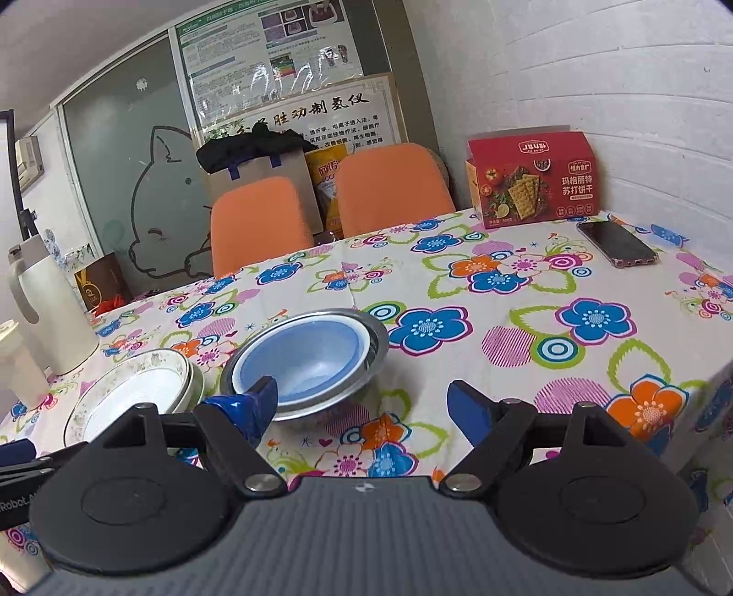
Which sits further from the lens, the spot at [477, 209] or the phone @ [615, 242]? The spot at [477, 209] is the farther one.
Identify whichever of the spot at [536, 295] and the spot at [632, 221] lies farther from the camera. the spot at [632, 221]
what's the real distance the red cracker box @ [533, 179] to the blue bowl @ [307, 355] It's about 0.462 m.
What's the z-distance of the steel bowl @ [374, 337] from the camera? 0.268 m, roughly.
